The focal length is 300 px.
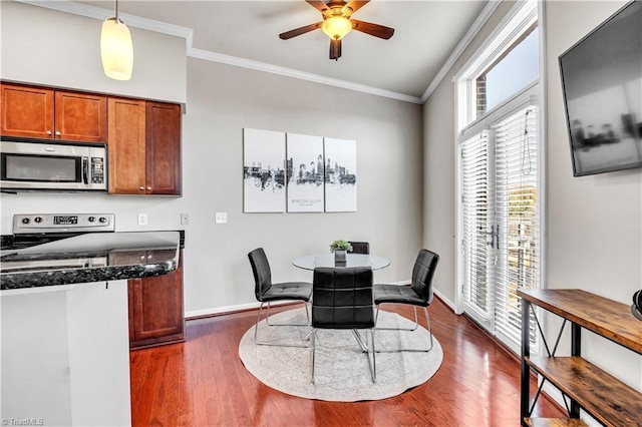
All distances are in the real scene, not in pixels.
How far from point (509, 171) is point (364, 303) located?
5.39 ft

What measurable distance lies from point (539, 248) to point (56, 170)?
3809 mm

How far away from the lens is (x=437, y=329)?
3.04m

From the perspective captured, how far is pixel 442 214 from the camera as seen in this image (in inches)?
154

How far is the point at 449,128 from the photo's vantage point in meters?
3.65

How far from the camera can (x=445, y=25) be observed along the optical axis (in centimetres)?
288

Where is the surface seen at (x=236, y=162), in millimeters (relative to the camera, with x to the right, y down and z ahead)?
(-983, -588, 3523)

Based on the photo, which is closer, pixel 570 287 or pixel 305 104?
pixel 570 287

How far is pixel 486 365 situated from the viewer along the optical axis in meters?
2.35

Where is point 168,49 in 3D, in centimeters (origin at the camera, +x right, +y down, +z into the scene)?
(-146, -157, 291)

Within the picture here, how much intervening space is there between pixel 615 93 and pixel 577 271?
0.95 metres

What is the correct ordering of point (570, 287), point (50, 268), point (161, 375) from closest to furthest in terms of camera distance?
point (50, 268) → point (570, 287) → point (161, 375)

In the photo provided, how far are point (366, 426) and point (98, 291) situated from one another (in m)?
1.56

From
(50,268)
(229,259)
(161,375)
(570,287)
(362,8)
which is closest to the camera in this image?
(50,268)

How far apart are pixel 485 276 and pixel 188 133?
340 centimetres

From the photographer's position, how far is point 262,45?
3.24 metres

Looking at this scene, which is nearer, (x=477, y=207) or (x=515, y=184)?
(x=515, y=184)

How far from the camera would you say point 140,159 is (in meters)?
2.83

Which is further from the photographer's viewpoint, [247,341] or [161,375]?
[247,341]

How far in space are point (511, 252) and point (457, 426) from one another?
1438 millimetres

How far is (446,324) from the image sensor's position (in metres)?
3.17

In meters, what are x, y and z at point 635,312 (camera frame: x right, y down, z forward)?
(1.15, 0.36, 1.11)

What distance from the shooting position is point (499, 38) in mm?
2570
